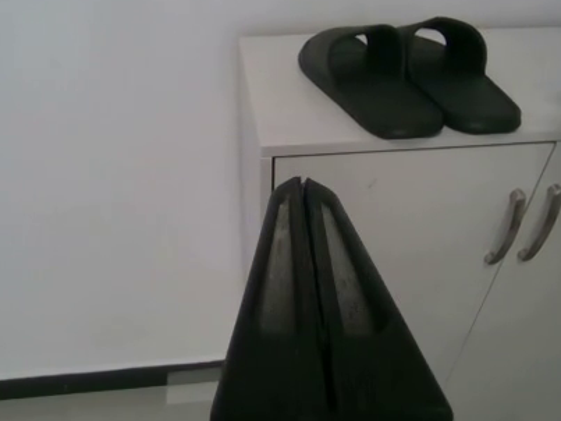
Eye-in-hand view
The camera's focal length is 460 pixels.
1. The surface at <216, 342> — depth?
Estimated at 84.0 centimeters.
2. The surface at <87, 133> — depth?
Estimated at 56.1 centimeters.
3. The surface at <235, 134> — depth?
Estimated at 58.5 centimeters.
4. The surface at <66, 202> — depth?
Estimated at 61.3 centimeters.
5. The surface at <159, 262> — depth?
Estimated at 69.8 centimeters.
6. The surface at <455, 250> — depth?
Estimated at 41.3 centimeters.
